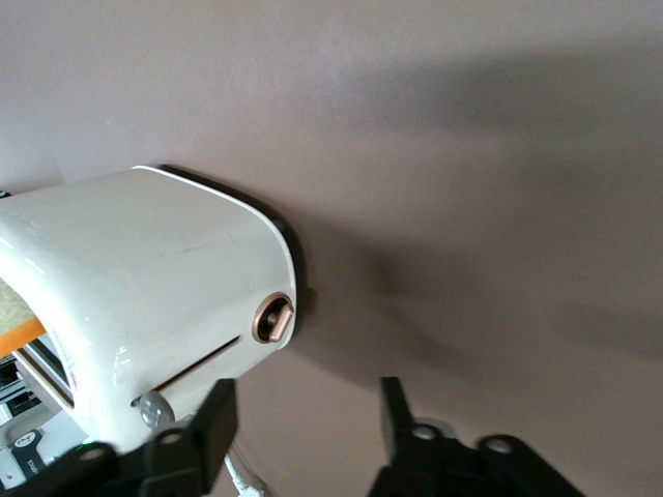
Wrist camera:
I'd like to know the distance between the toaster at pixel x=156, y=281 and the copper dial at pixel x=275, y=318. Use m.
Roughly 0.091 m
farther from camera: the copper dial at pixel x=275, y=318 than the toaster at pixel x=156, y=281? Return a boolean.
True
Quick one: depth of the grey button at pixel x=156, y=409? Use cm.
Roughly 20.8 cm
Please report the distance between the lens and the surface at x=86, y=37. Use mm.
Roughly 396 mm
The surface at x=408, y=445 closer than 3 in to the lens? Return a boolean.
False
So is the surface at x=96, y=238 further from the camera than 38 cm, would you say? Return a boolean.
False
